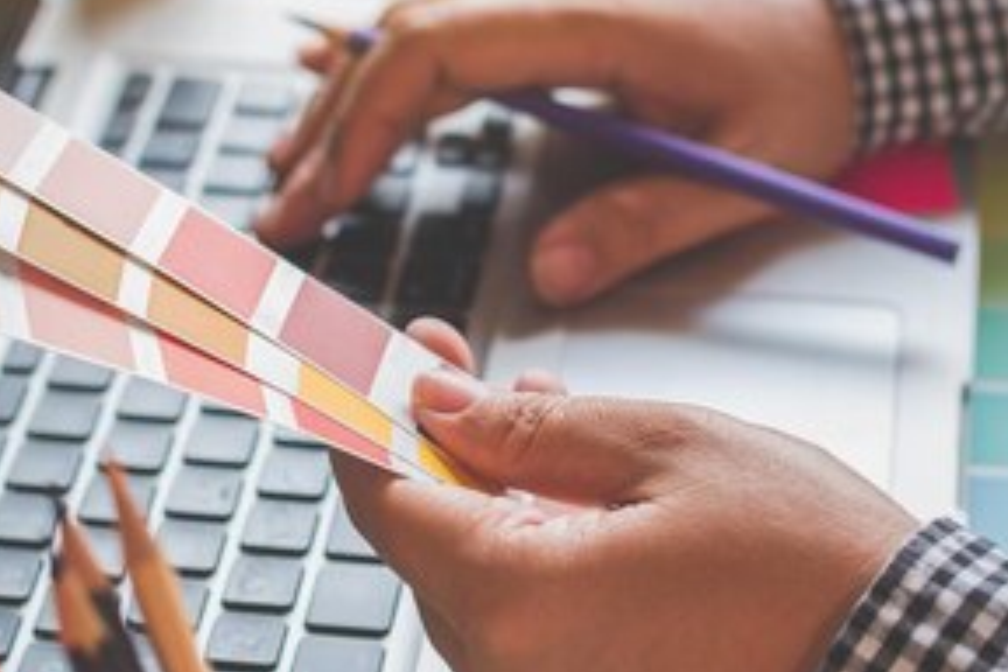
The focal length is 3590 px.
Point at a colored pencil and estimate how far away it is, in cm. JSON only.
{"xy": [701, 166], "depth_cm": 99.1}
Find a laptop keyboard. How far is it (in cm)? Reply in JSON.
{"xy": [204, 477], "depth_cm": 93.7}
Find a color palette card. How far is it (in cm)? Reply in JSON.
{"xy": [85, 222], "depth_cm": 83.2}
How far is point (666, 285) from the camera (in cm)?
99.5
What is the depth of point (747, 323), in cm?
97.9
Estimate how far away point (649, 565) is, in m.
0.816
